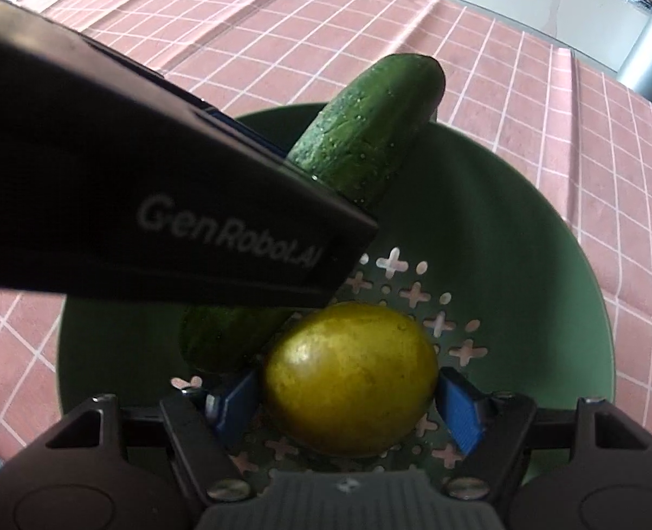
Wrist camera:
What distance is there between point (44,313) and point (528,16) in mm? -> 1696 mm
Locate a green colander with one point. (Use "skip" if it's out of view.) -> (544,257)
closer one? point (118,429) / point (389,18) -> point (118,429)
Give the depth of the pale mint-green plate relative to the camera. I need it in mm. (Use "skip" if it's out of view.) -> skip
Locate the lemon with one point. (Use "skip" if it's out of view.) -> (349,376)
